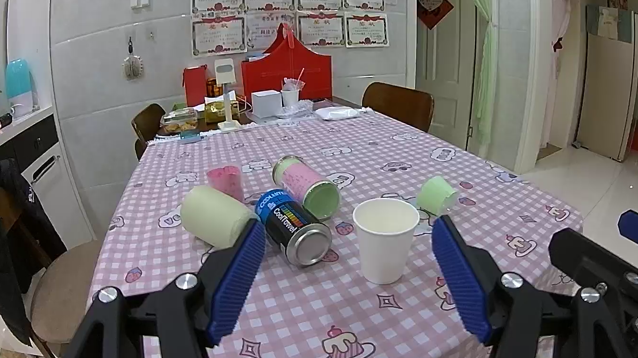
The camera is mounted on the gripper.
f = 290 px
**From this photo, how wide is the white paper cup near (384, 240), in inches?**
Approx. 2.4 inches.

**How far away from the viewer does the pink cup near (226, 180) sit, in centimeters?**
Approx. 45.1 centimeters.

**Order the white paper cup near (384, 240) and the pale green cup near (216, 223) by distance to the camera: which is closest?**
The white paper cup.

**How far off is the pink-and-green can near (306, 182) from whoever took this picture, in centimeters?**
Approx. 44.4 centimeters.

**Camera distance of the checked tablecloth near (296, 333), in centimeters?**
Approx. 25.4 centimeters.

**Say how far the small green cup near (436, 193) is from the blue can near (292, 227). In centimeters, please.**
Approx. 23.1 centimeters.

